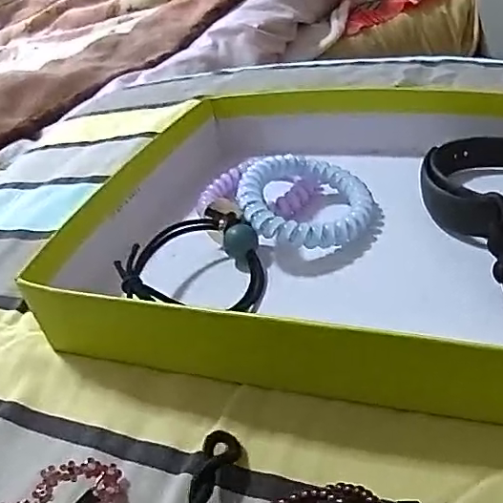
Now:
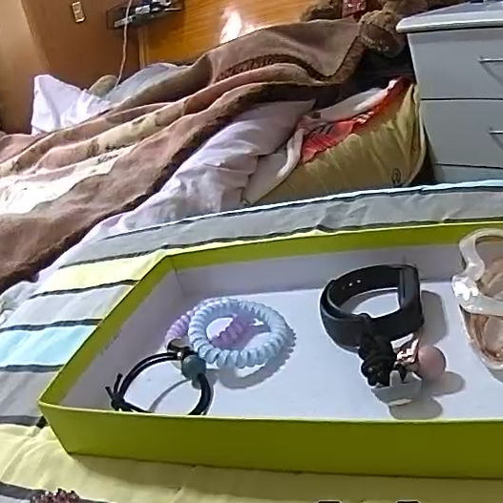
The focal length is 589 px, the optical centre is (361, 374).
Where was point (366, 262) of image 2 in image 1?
[477, 132]
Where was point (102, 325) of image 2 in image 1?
[112, 183]
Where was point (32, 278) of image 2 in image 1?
[34, 135]
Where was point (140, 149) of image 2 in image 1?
[167, 10]
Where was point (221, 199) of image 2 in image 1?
[256, 64]
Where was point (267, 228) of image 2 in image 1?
[331, 84]
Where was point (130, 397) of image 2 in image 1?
[148, 278]
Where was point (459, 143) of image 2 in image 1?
out of view
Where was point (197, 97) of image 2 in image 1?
out of view
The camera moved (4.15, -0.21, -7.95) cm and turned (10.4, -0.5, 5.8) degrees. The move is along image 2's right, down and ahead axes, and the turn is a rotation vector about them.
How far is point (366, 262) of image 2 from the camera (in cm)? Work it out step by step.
Match in image 1: (477, 132)
Lens distortion: too large to triangulate
Estimated depth ≈ 33.8 cm
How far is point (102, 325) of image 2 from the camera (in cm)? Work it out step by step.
Match in image 1: (112, 183)
Lens distortion: too large to triangulate
Estimated depth ≈ 31.1 cm
